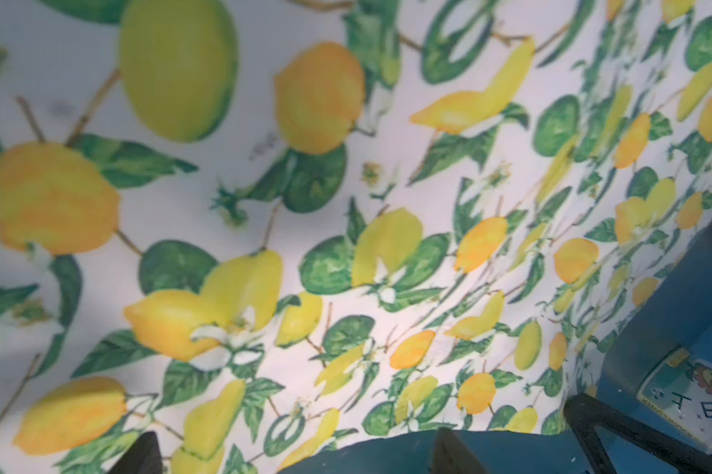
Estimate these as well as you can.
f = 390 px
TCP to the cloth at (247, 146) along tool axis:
2.1 centimeters
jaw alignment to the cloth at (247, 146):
1.2 centimeters to the left, then 5.8 centimeters up
